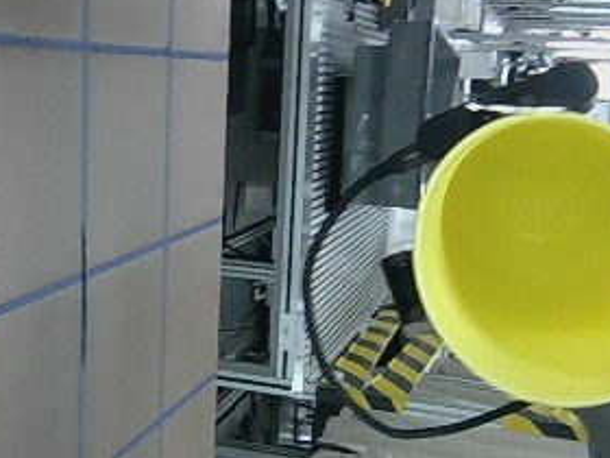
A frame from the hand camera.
Query: I'd like the distance from the camera to the surface at (428, 256). Give it in centimetres. Just the number.
Result: 40.6
Query: I'd like the distance from the camera to the surface at (517, 380). Give it in centimetres. Just the number.
Result: 39.6
Query: I'd like the distance from the camera to the surface at (162, 188). Give it in centimetres. Just the number.
Result: 113.6
Query: I'd like the distance from the camera to the surface at (118, 360). Give it in centimetres. Just the number.
Result: 107.9
Query: I'd like the distance from the camera to the surface at (86, 38). Give it in centimetres. Just the number.
Result: 92.7
Query: I'd like the distance from the camera to the surface at (162, 334). Give it in centimetres. Just the number.
Result: 119.3
Query: Depth estimate for the surface at (574, 299), please. Give it in centimetres. Just the number.
Result: 41.6
